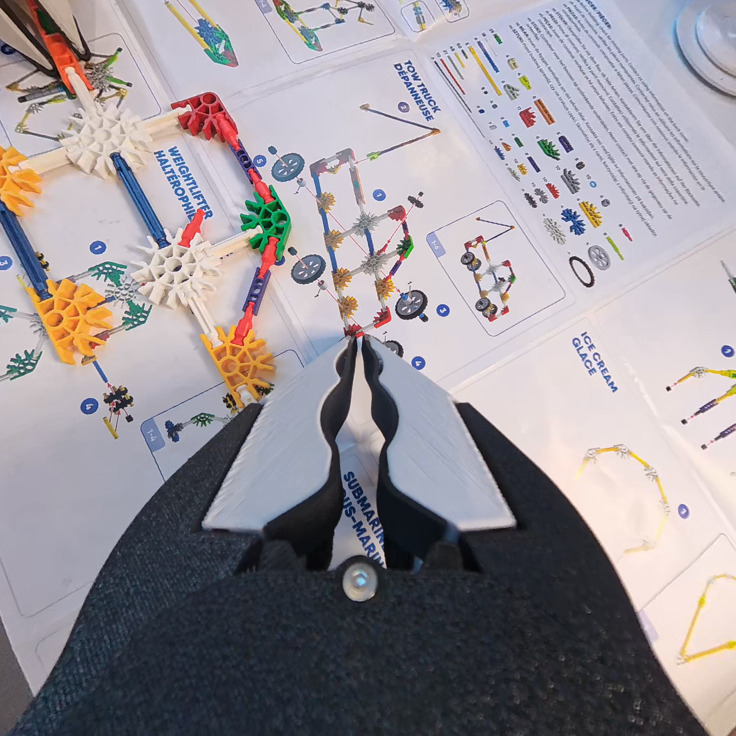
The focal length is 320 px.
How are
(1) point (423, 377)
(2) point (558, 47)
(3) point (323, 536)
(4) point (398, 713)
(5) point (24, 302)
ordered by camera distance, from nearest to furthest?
(4) point (398, 713), (3) point (323, 536), (1) point (423, 377), (5) point (24, 302), (2) point (558, 47)

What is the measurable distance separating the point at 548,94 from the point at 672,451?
0.219m

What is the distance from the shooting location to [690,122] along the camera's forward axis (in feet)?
0.692

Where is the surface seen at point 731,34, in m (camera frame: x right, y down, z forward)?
(0.246, -0.225, 0.224)

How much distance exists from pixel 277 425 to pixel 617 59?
31.2 cm

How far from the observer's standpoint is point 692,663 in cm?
14.4

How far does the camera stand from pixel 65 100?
0.163m

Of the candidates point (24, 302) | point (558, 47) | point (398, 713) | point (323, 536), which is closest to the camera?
point (398, 713)

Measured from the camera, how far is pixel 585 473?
15.8cm

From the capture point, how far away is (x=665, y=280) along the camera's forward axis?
18.6 centimetres

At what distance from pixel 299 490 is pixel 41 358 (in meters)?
0.147

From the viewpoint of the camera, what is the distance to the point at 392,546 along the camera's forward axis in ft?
0.461

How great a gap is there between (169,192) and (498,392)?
0.192 m

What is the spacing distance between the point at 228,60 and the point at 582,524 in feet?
0.849

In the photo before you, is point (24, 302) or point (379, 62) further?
point (379, 62)

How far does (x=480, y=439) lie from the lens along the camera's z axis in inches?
3.30

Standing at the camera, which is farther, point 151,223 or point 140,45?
point 140,45

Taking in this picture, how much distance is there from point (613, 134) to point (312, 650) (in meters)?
0.290

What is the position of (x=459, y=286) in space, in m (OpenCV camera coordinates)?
(0.048, -0.042, 0.171)

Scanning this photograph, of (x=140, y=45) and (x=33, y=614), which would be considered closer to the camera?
(x=33, y=614)

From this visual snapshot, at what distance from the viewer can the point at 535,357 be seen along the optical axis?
16.8 centimetres

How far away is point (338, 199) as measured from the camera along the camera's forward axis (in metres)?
0.172

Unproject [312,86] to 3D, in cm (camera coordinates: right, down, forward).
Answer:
(-3.1, -15.7, 18.3)
